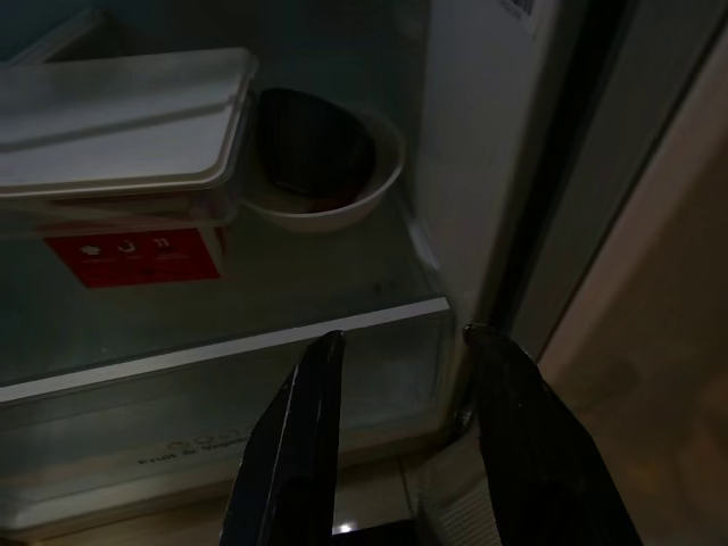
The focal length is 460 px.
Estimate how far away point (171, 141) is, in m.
0.278
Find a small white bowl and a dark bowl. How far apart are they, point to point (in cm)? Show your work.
Small white bowl: pixel (281, 207), depth ≈ 35.8 cm
Dark bowl: pixel (316, 150), depth ≈ 36.9 cm
Difference across the image ≈ 5.4 cm
Depth difference = 36.9 - 35.8 = 1.1 cm
Distance = sqrt(difference across the image^2 + depth difference^2) = sqrt(5.4^2 + 1.1^2) = 5.5 cm
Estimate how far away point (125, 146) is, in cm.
27.7
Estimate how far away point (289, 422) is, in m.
0.077
